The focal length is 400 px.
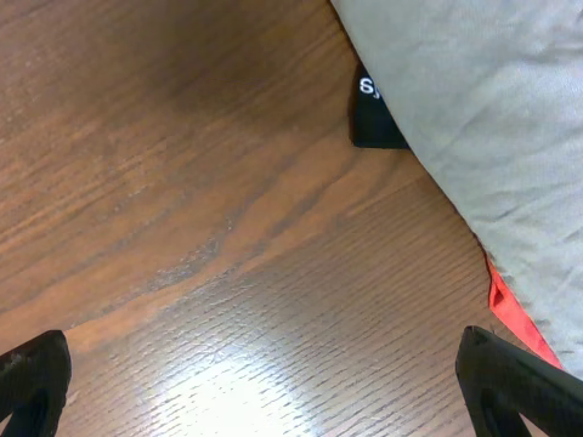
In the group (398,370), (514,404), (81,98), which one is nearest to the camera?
(514,404)

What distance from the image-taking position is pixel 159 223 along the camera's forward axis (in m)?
0.223

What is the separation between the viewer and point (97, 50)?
0.216 meters

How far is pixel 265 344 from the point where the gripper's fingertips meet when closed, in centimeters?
14.2

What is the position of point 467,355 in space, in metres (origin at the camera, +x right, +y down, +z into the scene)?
(0.041, 0.032, 0.096)

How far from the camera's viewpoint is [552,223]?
227 millimetres

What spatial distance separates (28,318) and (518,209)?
28.3 cm

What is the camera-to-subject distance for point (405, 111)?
22.4 centimetres

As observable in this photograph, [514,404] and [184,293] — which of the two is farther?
[184,293]

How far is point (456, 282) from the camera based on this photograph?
0.244m

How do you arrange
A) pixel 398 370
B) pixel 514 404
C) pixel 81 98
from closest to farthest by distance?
1. pixel 514 404
2. pixel 81 98
3. pixel 398 370

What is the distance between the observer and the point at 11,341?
214 millimetres

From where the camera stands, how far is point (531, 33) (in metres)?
0.216

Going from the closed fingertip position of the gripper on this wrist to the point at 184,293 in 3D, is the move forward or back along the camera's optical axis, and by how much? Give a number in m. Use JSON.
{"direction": "forward", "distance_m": 0.130}

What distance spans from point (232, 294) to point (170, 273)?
0.124ft

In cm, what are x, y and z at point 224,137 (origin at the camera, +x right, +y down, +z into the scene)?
(-3.9, -4.7, 22.6)

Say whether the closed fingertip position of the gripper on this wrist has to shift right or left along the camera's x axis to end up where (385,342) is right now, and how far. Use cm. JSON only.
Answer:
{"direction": "right", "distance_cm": 6.3}

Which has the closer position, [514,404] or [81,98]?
[514,404]

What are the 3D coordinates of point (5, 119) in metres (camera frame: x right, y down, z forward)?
(-0.164, -0.057, 0.211)

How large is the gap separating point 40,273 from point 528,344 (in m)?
0.292

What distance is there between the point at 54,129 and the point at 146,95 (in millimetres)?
56

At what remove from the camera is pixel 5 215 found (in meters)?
0.212

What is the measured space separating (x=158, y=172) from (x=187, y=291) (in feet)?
0.233

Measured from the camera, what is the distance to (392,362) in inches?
9.45

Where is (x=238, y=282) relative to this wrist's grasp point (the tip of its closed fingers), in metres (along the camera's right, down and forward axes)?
(-0.023, 0.003, 0.134)

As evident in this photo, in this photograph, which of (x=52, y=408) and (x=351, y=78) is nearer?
(x=52, y=408)

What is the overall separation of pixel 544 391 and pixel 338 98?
191 millimetres
